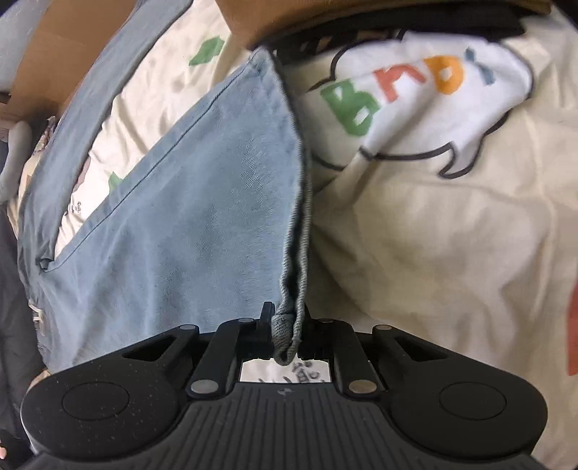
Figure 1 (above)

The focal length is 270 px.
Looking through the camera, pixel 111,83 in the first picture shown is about 31.8 centimetres away.
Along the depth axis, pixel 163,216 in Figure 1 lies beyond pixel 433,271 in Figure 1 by 6.7 centimetres.
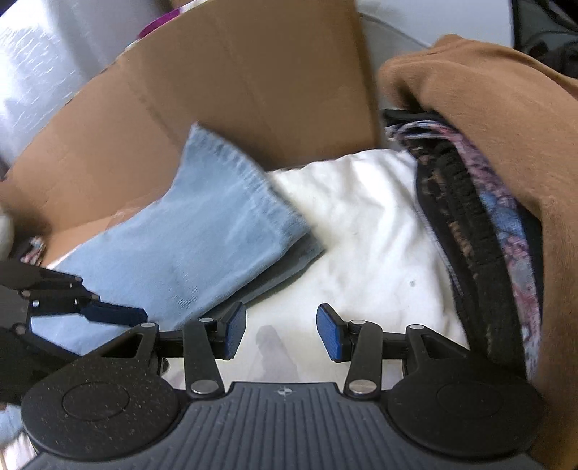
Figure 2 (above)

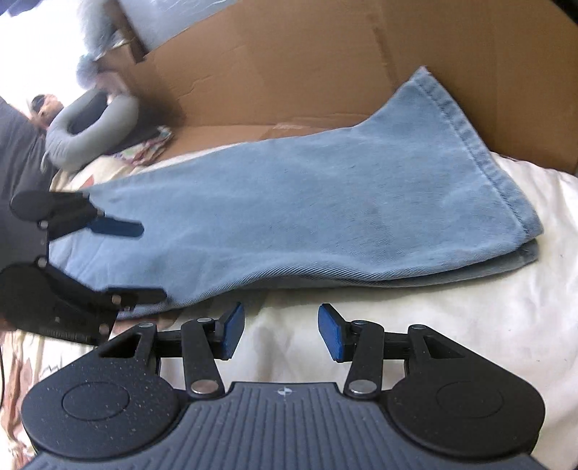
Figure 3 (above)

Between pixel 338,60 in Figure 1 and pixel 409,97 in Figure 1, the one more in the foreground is pixel 409,97 in Figure 1.
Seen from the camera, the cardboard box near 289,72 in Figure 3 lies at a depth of 31.7 centimetres.
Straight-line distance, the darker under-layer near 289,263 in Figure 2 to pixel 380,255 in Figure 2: 7.0 centimetres.
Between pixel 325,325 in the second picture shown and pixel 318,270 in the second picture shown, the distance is 8.4 centimetres.
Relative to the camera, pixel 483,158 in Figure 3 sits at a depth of 18.3 centimetres.
